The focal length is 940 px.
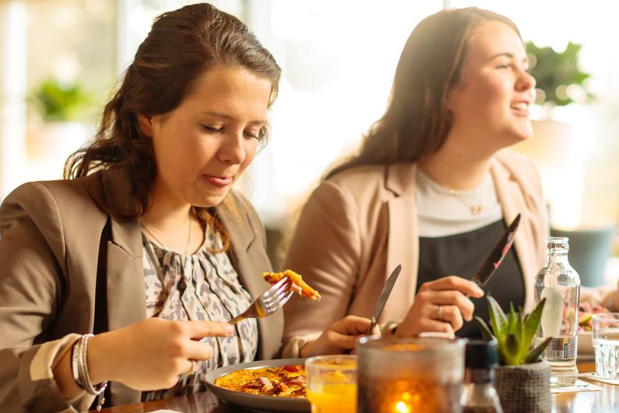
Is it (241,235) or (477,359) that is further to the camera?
(241,235)

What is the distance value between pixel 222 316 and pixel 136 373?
1.55 feet

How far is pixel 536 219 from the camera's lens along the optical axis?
2.31m

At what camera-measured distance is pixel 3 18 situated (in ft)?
30.8

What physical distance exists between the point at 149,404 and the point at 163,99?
53 centimetres

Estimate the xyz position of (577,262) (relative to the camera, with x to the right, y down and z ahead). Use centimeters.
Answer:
(103, 22, 359)

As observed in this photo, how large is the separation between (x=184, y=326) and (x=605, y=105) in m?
4.96

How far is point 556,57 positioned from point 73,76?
18.5 ft

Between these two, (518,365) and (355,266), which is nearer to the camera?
(518,365)

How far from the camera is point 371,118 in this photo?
6.62 metres

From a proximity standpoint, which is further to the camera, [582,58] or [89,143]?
[582,58]

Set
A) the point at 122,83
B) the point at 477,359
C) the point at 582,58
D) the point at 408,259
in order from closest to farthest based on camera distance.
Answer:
the point at 477,359
the point at 122,83
the point at 408,259
the point at 582,58

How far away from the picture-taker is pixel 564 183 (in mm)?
4244

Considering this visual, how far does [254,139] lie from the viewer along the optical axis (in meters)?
1.62

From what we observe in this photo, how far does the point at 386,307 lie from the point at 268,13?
5375 mm

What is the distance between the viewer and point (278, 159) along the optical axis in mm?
7087

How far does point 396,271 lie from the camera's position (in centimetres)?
135

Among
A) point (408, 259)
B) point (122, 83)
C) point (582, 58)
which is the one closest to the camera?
point (122, 83)

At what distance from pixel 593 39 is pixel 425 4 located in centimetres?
127

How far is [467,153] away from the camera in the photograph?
223 centimetres

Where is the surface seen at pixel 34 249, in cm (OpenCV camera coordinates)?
(-40, 6, 138)

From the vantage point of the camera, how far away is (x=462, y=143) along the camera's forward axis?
7.32ft

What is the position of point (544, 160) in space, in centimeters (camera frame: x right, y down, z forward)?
(104, -20, 415)
